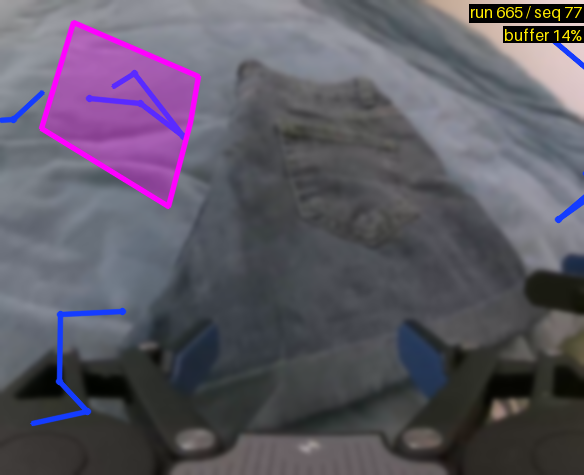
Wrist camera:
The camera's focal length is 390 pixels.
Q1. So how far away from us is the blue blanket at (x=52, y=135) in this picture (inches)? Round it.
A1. 12

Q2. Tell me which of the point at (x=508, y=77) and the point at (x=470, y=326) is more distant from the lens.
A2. point at (x=508, y=77)

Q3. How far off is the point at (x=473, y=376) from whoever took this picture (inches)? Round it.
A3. 3

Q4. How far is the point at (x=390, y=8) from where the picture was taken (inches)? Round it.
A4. 42

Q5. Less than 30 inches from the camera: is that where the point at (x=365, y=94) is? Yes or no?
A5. yes

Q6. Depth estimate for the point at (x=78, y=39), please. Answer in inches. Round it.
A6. 19

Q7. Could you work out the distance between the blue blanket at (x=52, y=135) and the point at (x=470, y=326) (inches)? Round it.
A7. 16

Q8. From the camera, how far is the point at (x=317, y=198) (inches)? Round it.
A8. 12

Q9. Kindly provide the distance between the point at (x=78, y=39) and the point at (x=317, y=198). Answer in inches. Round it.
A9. 19

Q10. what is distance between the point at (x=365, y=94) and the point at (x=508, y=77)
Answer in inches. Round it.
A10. 28

